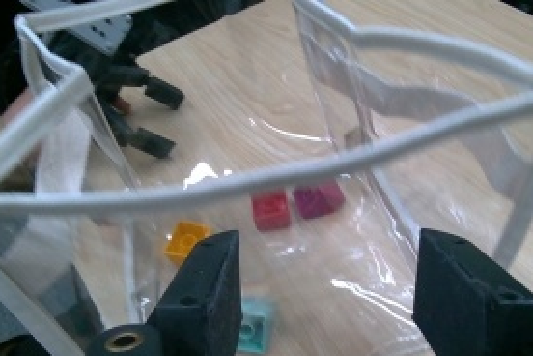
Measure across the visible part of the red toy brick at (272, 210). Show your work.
Physical span ≈ 3.0 cm
Opposite edges: (254, 214), (288, 207)
Apparent span = √((288 − 254)² + (214 − 207)²) = 35 px
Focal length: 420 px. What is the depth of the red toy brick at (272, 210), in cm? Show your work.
Distance from the camera = focal length × physical span ÷ apparent span = 420 × 3.0 ÷ 35 = 36.0 cm
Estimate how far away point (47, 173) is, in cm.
25.6
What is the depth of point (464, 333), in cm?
7.9
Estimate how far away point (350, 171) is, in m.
0.143
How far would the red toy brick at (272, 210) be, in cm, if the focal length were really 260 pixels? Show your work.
Distance from the camera = focal length × physical span ÷ apparent span = 260 × 3.0 ÷ 35 = 22.3 cm
